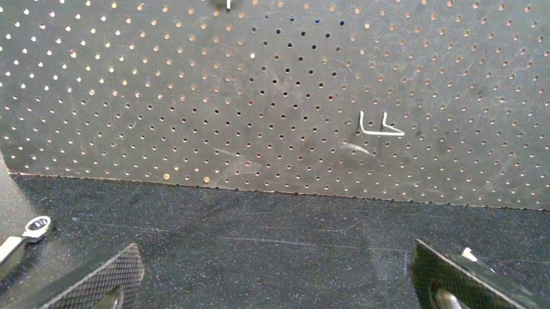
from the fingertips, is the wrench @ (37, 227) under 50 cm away yes
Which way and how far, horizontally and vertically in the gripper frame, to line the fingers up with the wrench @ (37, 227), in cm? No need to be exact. left 25 cm / down 12 cm
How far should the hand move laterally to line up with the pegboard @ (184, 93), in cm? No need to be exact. left 11 cm
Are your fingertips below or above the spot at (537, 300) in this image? above
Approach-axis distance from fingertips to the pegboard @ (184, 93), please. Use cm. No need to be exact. 23 cm
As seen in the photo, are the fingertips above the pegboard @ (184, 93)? no
